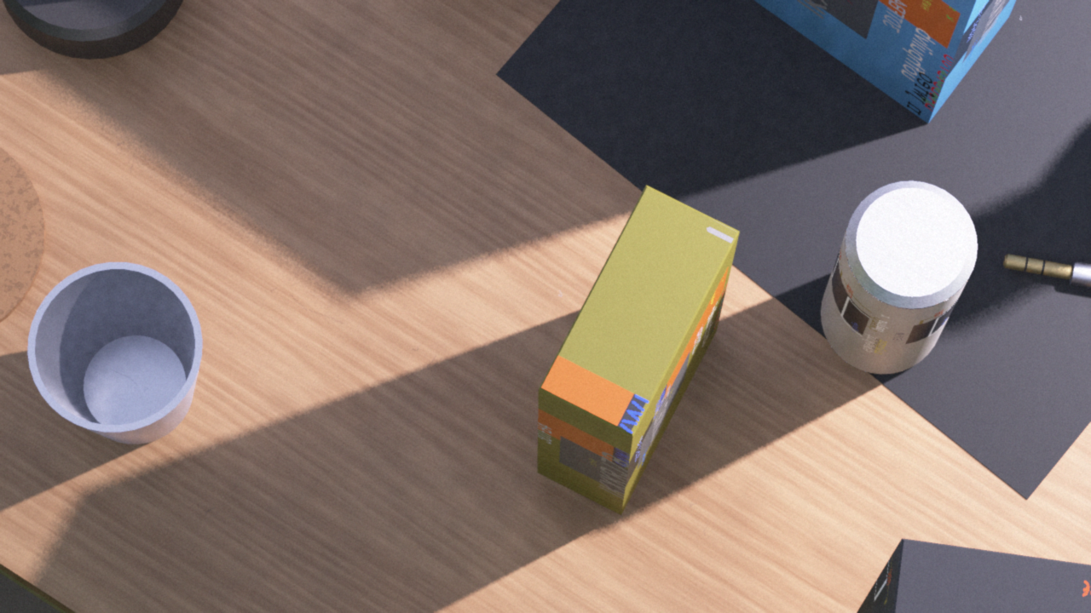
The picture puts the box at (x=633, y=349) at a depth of five feet.
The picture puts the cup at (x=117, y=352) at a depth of five feet.
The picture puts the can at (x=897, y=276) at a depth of five feet.
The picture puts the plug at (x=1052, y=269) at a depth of five feet.
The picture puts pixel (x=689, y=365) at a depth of five feet.
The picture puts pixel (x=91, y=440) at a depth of five feet.
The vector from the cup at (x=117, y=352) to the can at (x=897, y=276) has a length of one foot.
